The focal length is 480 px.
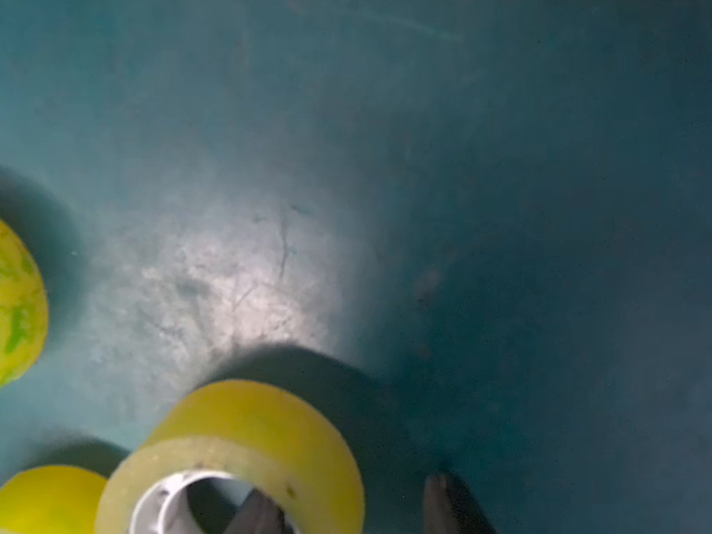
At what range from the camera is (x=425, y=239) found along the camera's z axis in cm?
8.8

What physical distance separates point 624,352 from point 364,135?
0.06 meters

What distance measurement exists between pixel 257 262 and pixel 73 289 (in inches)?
1.65

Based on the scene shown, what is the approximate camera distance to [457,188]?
8.6cm

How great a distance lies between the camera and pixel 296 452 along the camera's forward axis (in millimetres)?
84

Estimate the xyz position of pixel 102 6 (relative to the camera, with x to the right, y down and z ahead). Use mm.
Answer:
(-47, -45, 85)

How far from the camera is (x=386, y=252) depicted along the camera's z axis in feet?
0.29

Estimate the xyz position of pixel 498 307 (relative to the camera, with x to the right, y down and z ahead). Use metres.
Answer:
(0.026, 0.007, 0.089)

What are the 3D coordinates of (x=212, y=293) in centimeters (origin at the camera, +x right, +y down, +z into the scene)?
(-2.9, 0.5, 9.5)

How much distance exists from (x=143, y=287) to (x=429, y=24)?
7.2cm

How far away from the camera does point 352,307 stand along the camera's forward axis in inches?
3.65

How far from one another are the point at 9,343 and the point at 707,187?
131 mm

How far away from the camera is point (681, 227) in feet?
0.27

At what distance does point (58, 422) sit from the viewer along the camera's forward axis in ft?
0.35

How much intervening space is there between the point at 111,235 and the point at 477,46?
77 millimetres

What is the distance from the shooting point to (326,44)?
83 mm

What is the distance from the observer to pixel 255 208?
0.09 metres

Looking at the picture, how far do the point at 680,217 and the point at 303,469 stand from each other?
76 mm
